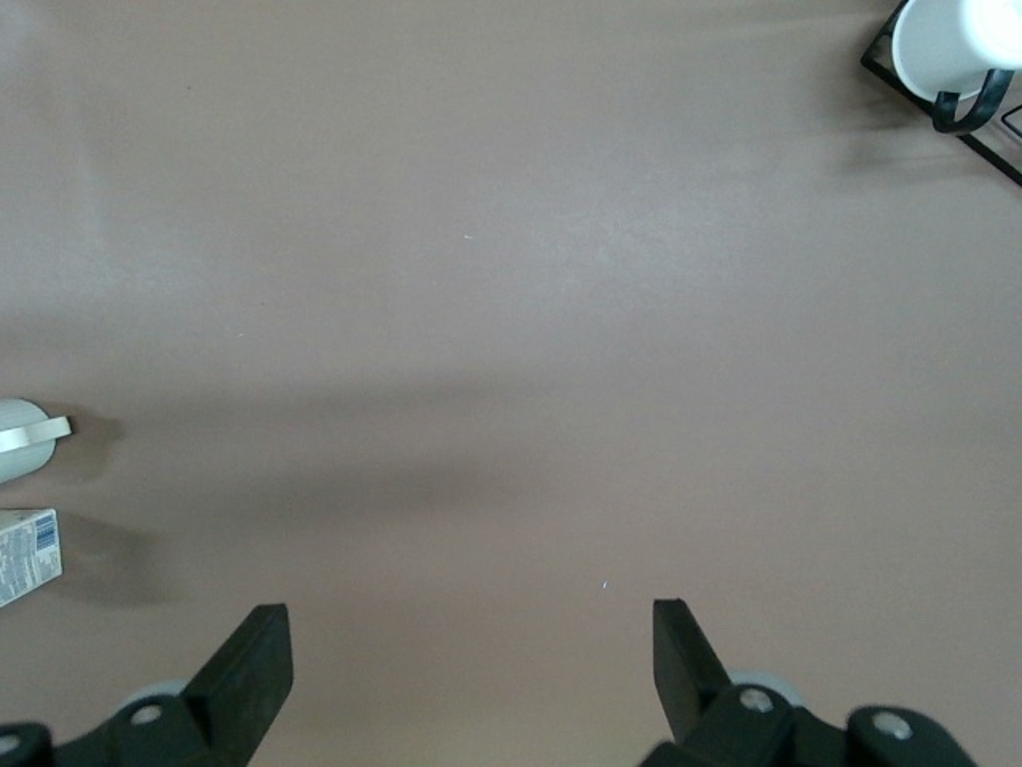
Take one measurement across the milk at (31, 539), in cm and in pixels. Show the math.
Physical span ≈ 7.9 cm
Opposite edges: (31, 510), (31, 592)
Span in pixels = 592 − 510 = 82 px
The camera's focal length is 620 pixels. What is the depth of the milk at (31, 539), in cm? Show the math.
Distance from the camera = focal length × physical span ÷ span in pixels = 620 × 7.9 ÷ 82 = 59.7 cm
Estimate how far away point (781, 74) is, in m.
0.550
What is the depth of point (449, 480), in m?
0.613
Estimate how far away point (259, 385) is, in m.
0.603
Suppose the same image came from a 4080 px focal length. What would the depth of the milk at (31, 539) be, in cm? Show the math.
Distance from the camera = focal length × physical span ÷ span in pixels = 4080 × 7.9 ÷ 82 = 393.1 cm
